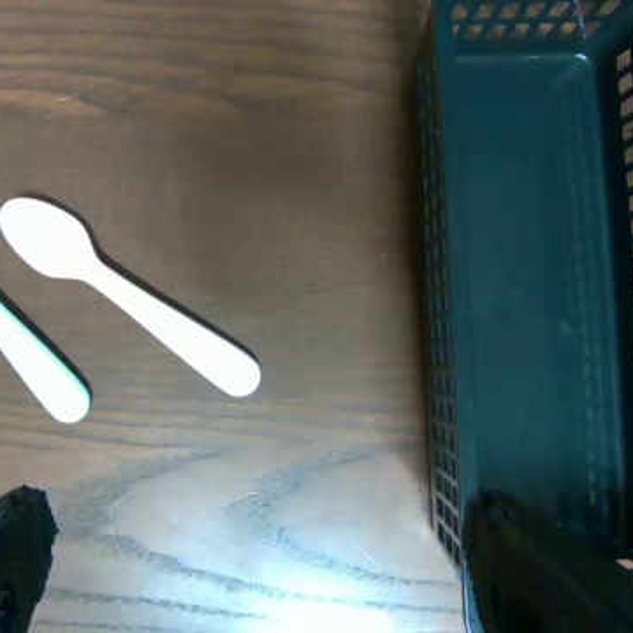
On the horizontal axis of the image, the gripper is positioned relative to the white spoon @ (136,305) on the right.
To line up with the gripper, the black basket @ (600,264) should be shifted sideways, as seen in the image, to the left.
